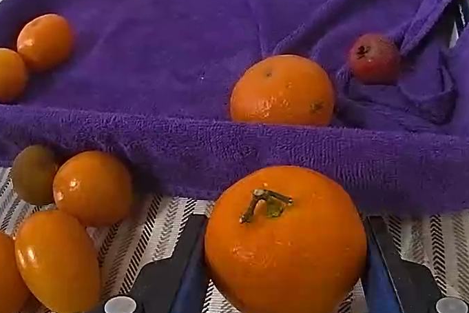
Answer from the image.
(1) Counting the small red fruit seen at (374, 58) and the brown-green fruit seen at (34, 175), how many lie further left in the image than the brown-green fruit seen at (34, 175): none or one?
Solution: None
(2) When the small red fruit seen at (374, 58) is spotted before the brown-green fruit seen at (34, 175) during a straight side-to-side glance across the photo, toward which side, right or left, is the glance moving?
Solution: Left
(3) Using a camera frame where z increases straight out from the lens, is the z value of the small red fruit seen at (374, 58) smaller than that of the large orange seen at (286, 244)?
Solution: No
